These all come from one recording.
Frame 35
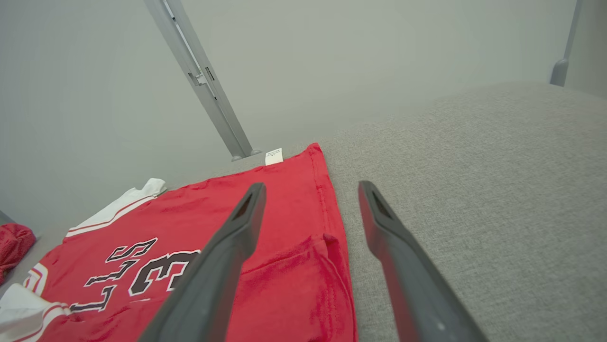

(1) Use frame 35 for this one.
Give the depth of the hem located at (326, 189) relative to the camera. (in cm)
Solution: 25.2 centimeters.
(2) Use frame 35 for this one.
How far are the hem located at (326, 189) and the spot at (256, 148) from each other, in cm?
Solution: 52.0 centimeters.
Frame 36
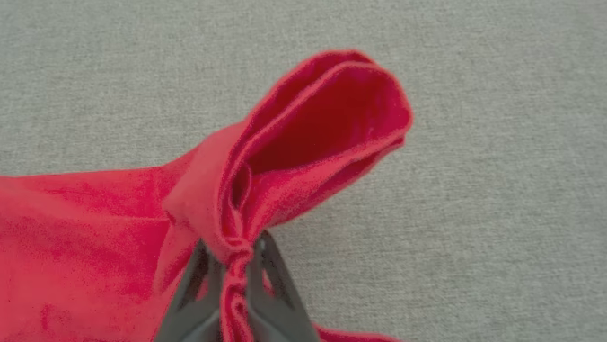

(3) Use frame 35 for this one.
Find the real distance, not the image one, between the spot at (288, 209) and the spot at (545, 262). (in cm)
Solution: 20.5 centimeters.
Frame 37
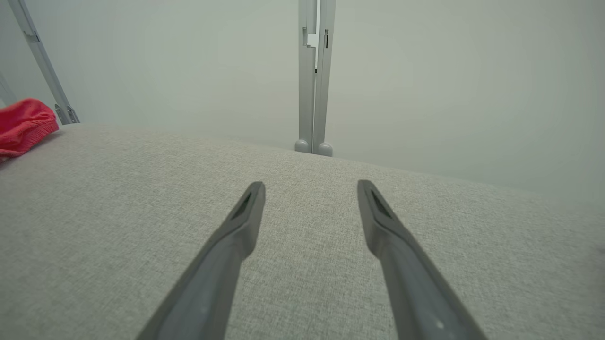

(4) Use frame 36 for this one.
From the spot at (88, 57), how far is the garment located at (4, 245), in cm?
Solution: 12.5 centimeters.
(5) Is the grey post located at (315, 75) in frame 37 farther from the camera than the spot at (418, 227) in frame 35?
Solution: Yes.
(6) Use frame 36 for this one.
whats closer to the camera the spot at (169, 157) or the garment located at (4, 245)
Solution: The garment located at (4, 245).
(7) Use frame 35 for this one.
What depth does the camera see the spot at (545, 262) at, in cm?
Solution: 14.7 centimeters.
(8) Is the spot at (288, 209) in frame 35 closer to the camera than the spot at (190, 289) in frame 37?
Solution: No.
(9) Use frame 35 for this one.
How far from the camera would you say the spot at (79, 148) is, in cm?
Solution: 71.7 centimeters.
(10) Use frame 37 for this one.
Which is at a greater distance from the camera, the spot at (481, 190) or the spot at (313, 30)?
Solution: The spot at (313, 30).
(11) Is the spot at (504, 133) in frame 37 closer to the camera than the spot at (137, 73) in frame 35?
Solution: Yes.
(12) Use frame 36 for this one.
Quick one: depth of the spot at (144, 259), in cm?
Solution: 17.4 centimeters.
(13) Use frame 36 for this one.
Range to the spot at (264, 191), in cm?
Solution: 10.4 centimeters.
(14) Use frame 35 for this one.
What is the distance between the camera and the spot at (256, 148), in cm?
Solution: 73.5 centimeters.
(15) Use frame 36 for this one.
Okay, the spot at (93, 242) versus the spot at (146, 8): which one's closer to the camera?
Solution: The spot at (93, 242).
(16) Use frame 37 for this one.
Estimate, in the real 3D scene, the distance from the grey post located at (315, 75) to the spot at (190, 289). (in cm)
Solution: 54.2 centimeters.
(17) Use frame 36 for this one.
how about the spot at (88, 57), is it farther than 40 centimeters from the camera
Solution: No.
